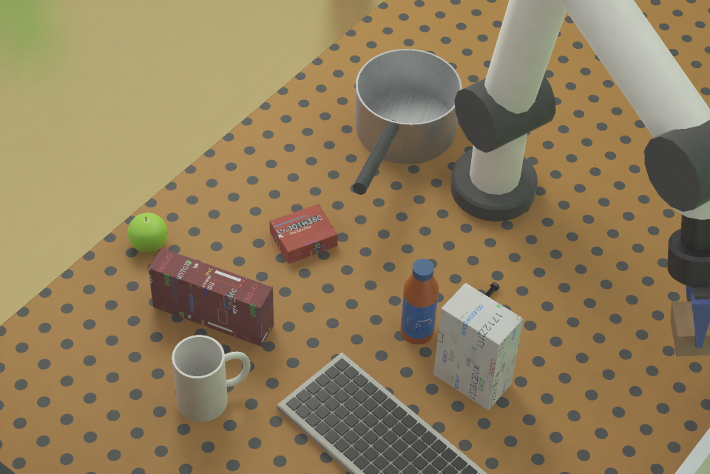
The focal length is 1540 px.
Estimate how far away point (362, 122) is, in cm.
246.1
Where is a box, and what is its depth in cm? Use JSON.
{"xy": [477, 346], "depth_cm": 209.3}
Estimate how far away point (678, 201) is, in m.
1.939
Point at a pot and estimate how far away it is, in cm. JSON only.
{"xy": [404, 100], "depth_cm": 255.9}
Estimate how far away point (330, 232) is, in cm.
234.2
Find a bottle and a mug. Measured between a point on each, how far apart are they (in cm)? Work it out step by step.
Bottle: at (419, 304), depth ≈ 217.3 cm
Mug: at (207, 389), depth ≈ 209.6 cm
Gap across the image ≈ 31.4 cm
Depth gap = 217.3 - 209.6 = 7.7 cm
Distance = √(gap across the image² + depth gap²) = √(31.4² + 7.7²) = 32.3 cm
